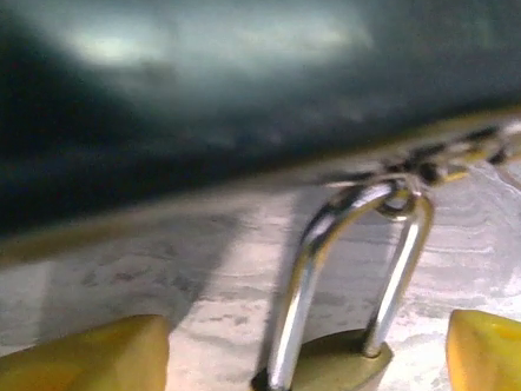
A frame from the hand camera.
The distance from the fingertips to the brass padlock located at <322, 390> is 10 mm.
